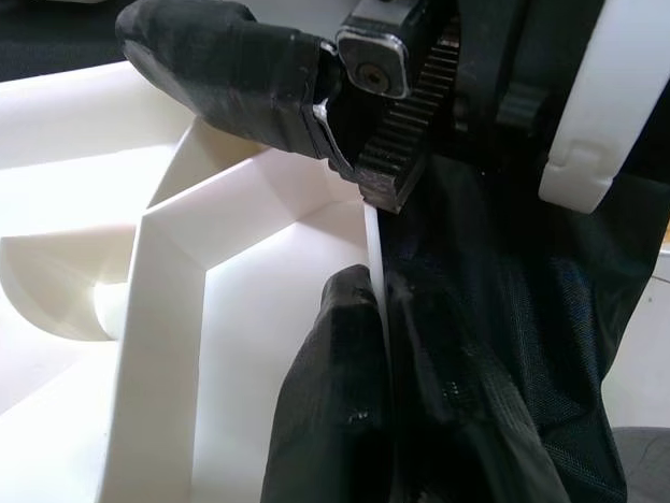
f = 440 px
I'd like the distance from the camera to pixel 339,255. Use centimeters. About 13.8 cm
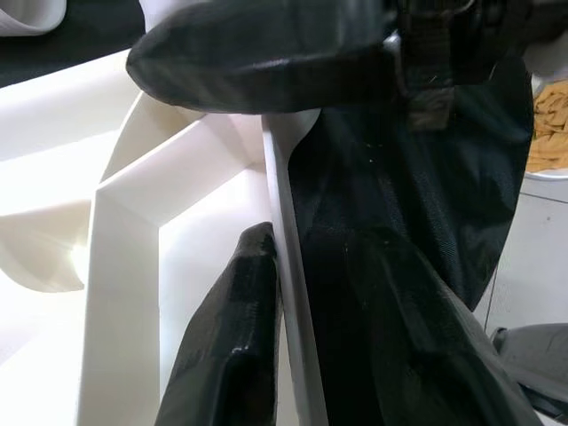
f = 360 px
I'd like the distance from the camera to pixel 414,286. Use centimeters. About 6.6 cm
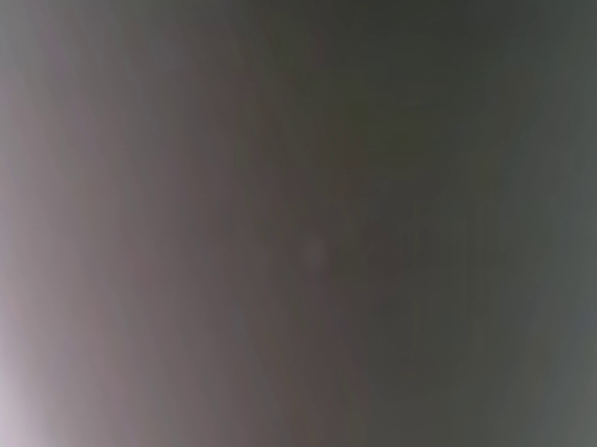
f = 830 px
I'd like the distance from the camera to pixel 364,185. Use centimeters. About 4.9 cm
